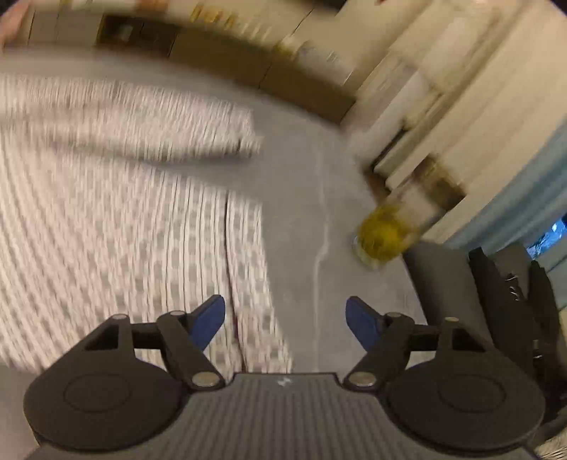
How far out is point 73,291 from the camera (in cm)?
15.2

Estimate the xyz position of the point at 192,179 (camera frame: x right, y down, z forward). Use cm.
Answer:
(-10.3, -7.4, 28.5)

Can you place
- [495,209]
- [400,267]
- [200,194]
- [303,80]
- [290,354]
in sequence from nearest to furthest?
1. [290,354]
2. [200,194]
3. [400,267]
4. [495,209]
5. [303,80]

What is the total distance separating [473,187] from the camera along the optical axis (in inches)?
47.97

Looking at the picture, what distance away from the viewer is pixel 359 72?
165.6 centimetres

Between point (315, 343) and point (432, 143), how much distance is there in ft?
5.822

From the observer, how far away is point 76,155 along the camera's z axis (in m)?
0.219

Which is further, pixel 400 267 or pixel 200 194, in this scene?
pixel 400 267

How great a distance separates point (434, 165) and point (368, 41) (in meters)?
1.895

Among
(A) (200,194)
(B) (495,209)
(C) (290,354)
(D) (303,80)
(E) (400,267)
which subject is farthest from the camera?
(D) (303,80)

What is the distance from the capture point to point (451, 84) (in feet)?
4.189

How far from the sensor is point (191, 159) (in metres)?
0.304

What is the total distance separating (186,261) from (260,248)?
81 mm

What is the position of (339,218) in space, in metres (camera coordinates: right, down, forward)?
(0.081, -0.037, 0.378)

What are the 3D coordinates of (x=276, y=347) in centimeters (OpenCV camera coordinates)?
(-0.6, 8.7, 21.2)

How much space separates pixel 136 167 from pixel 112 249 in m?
0.111

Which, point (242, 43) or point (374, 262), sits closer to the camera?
point (374, 262)

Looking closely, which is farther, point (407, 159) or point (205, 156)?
point (407, 159)

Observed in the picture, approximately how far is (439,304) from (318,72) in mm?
1658

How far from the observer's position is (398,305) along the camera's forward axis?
0.322 m

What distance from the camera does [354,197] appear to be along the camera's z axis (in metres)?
0.441

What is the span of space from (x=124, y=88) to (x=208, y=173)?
0.826 ft

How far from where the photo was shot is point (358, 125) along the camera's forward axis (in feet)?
5.439
